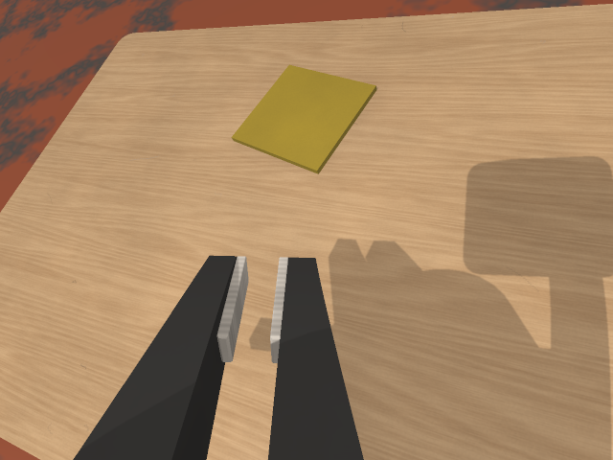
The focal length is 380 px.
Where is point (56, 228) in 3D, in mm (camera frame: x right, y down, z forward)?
(-141, -1, 214)

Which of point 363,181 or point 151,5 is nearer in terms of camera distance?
point 363,181

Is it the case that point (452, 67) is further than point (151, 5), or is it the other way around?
point (151, 5)

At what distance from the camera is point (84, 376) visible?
166 millimetres

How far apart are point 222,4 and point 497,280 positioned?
0.268 meters

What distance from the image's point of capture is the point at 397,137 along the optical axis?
0.179 meters

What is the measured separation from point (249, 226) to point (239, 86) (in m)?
0.099

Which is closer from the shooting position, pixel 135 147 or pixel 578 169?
pixel 578 169

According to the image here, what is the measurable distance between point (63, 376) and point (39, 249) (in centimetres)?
7.9

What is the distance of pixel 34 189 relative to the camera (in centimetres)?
23.6

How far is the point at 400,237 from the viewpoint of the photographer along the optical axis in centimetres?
15.6

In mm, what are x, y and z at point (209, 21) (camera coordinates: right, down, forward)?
(-70, -151, 274)

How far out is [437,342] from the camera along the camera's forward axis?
0.134 meters

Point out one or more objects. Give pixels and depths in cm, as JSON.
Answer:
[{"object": "tile", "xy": [305, 117], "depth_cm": 19.8}]

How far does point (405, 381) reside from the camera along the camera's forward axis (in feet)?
0.429

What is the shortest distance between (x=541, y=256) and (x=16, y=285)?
250 millimetres

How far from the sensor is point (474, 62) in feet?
0.616

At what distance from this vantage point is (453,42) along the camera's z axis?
198 millimetres
